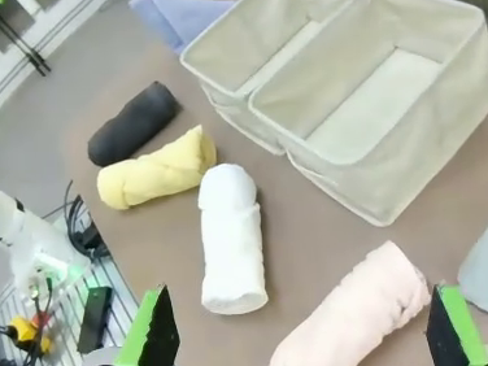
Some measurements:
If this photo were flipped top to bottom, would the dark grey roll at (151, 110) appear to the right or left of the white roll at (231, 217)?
left
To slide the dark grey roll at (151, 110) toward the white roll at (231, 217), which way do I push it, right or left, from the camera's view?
right
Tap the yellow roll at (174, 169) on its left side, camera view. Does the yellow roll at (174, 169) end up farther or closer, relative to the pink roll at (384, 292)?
closer
